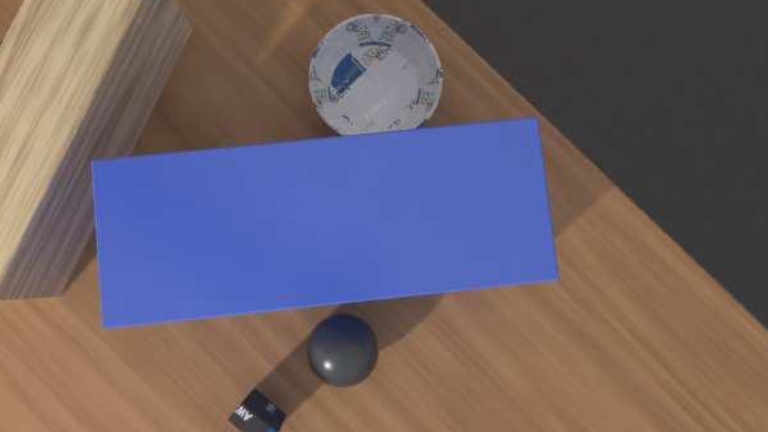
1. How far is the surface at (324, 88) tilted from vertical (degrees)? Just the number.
31
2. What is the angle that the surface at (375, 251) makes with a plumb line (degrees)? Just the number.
90
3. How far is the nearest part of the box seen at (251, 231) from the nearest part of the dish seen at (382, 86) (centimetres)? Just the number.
1
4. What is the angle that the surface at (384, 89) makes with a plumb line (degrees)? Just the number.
90
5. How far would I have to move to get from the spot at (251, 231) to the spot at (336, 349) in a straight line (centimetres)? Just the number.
10
